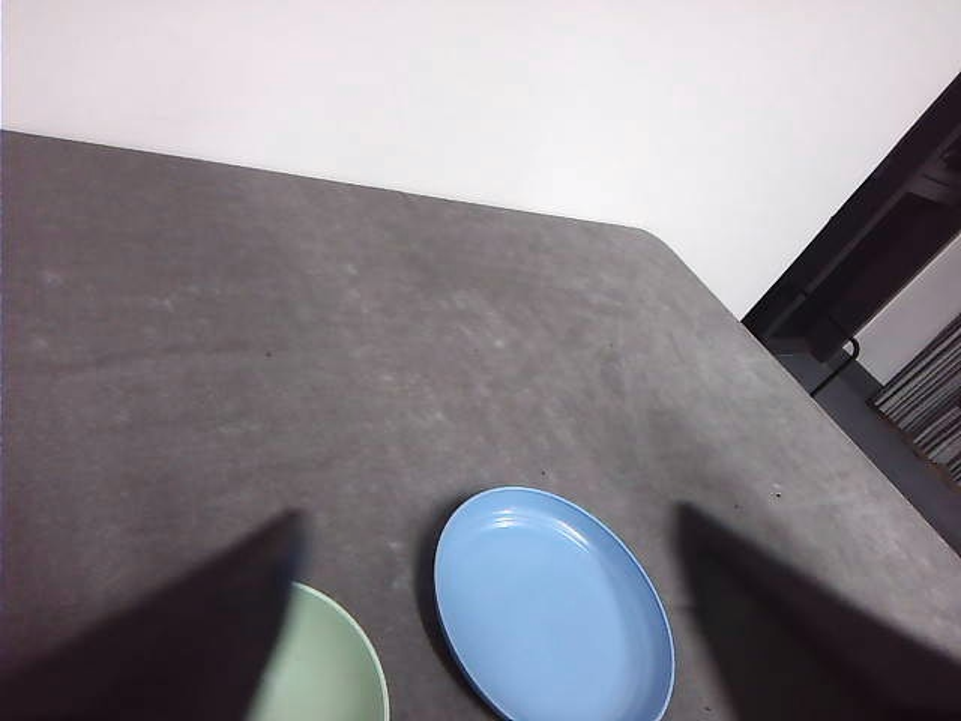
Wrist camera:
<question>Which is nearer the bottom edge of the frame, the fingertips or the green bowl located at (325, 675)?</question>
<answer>The green bowl located at (325, 675).</answer>
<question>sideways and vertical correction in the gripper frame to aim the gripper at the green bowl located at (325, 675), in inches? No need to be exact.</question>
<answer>Left by 4in; down by 9in.</answer>
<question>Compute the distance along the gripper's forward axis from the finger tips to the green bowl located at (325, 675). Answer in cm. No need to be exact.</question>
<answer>19cm.</answer>
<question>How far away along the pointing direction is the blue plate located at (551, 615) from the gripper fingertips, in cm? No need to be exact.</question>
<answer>31cm.</answer>
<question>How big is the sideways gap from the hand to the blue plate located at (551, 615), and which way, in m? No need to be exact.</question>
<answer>Right by 0.04m.</answer>
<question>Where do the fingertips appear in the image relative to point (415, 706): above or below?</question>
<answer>Above.</answer>
